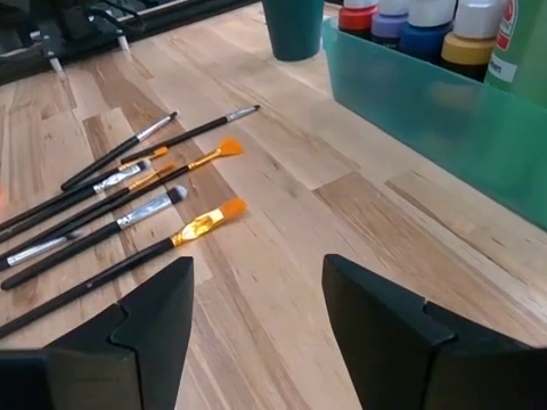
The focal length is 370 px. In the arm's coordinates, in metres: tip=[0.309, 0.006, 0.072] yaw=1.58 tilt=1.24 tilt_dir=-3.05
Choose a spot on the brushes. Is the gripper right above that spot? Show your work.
Brushes: pixel (103, 234)
Spot straight below the gripper: (297, 390)
Error right in the image: about -0.117 m
Error up in the image: about 0.111 m
Image right, in the arm's axes = (cos(yaw), sin(yaw)) = (cos(1.58), sin(1.58)) = (-0.009, 1.000)
Image up, in the arm's axes = (-sin(yaw), cos(yaw)) = (-1.000, -0.009)
Move = error right * image right + error up * image up = -0.117 * (-0.009, 1.000) + 0.111 * (-1.000, -0.009) = (-0.110, -0.118) m
New position = tip + move = (0.309, 0.006) + (-0.110, -0.118) = (0.199, -0.112) m
Length of the move = sqrt((-0.110)^2 + (-0.118)^2) = 0.161 m
Lined up (within 0.02 m)? 0.161 >= 0.02, so no
